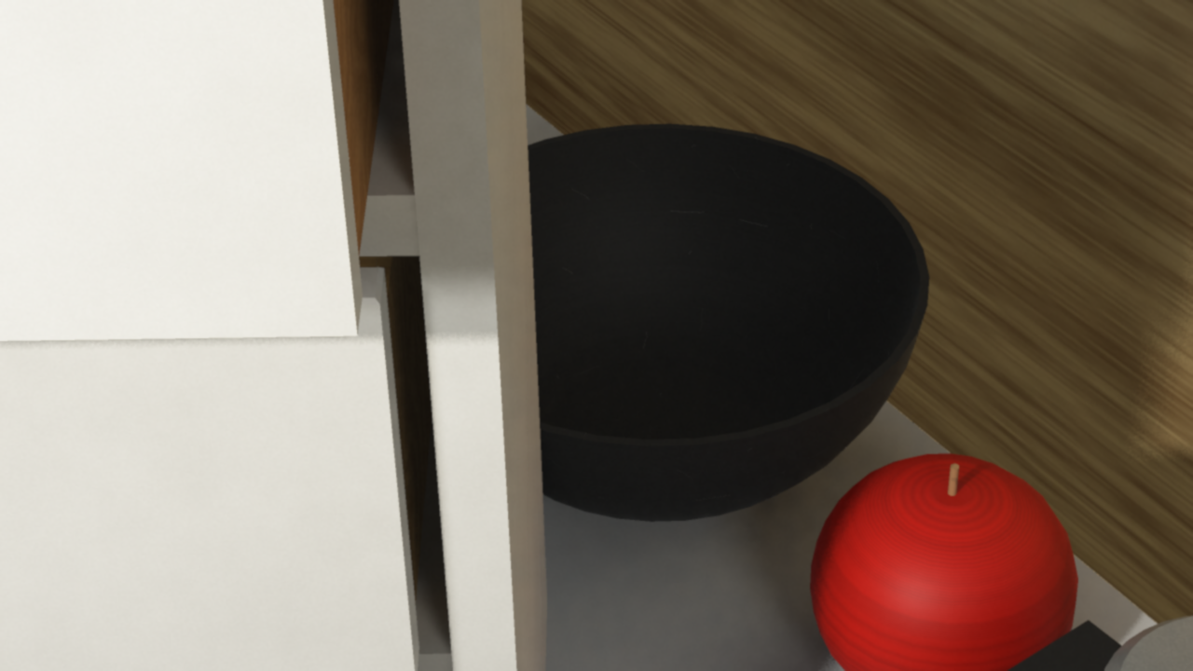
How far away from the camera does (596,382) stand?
83.2cm

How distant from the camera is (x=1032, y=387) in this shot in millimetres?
1011

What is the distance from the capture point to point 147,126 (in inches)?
15.45

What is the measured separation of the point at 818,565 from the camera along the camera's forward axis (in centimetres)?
69.5

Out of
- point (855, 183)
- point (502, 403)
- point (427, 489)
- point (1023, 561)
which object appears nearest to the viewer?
point (502, 403)

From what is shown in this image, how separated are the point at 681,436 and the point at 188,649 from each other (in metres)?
0.314

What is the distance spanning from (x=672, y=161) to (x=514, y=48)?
278 mm

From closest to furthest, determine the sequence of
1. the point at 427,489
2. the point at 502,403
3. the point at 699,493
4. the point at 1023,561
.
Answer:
the point at 502,403 → the point at 427,489 → the point at 1023,561 → the point at 699,493

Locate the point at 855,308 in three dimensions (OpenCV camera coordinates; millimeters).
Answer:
(90, -10, 813)

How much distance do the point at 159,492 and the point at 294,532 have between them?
1.16 inches

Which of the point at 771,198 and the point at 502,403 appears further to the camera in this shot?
the point at 771,198

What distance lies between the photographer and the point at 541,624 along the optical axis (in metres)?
0.695

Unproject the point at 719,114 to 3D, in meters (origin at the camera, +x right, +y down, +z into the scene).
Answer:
(0.061, -0.109, 1.150)

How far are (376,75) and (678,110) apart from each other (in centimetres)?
71.4

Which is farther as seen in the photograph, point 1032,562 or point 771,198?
point 771,198

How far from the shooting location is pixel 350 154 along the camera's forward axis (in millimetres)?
431

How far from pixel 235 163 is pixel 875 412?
0.384m

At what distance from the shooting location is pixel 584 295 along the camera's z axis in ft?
2.779

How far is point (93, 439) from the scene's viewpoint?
1.579 feet

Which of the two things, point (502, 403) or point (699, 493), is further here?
point (699, 493)

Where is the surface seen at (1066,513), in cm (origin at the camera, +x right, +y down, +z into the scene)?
(20.6, 7.8, 102.4)

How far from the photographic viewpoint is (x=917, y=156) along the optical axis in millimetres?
1021

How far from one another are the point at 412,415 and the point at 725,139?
0.313 meters
